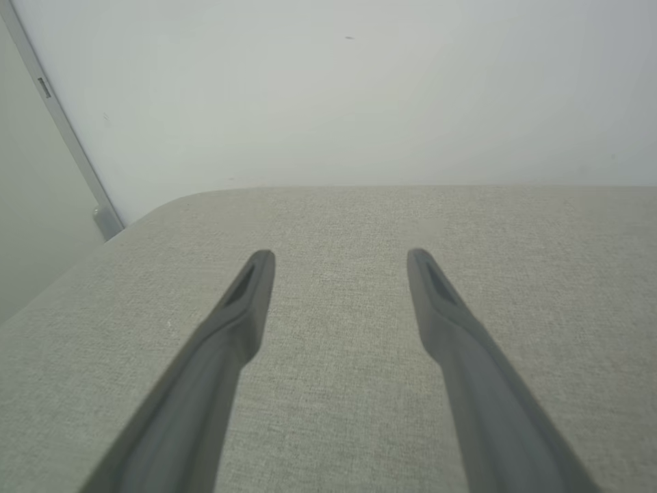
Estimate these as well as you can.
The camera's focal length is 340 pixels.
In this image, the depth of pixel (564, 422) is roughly 16 centimetres.
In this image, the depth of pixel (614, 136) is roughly 48 centimetres.
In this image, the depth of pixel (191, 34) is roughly 56 centimetres.
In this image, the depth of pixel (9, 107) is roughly 61 centimetres.
